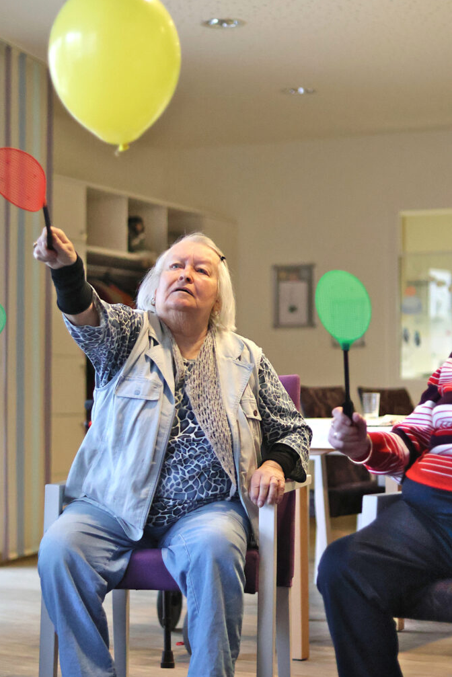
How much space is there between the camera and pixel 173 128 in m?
6.29

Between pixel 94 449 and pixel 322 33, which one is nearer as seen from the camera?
pixel 94 449

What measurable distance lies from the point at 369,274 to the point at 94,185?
242cm

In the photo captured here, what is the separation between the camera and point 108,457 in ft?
6.52

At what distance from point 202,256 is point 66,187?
2.92 meters

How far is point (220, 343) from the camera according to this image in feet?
7.31

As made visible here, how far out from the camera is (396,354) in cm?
644

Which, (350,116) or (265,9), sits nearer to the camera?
(265,9)

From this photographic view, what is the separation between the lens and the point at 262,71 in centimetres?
500

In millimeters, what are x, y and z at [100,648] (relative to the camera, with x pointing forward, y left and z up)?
(1803, 278, -687)

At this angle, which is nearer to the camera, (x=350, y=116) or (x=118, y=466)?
(x=118, y=466)

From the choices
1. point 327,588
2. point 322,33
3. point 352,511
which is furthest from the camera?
point 322,33

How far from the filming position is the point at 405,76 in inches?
200

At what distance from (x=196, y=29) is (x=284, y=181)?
2500 millimetres

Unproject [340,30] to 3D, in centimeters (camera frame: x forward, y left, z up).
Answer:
(437, -61, 165)

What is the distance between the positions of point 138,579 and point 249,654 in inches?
36.4

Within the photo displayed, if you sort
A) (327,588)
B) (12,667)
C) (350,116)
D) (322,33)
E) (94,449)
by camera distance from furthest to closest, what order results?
(350,116) > (322,33) > (12,667) > (94,449) > (327,588)

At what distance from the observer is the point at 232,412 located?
2.06 metres

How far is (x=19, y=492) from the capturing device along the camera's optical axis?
4411 mm

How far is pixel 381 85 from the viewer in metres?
5.26

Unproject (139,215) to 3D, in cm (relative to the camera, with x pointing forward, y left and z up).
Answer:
(594, 63, 90)

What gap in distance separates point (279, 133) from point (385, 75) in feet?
4.96

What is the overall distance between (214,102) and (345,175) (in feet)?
4.80
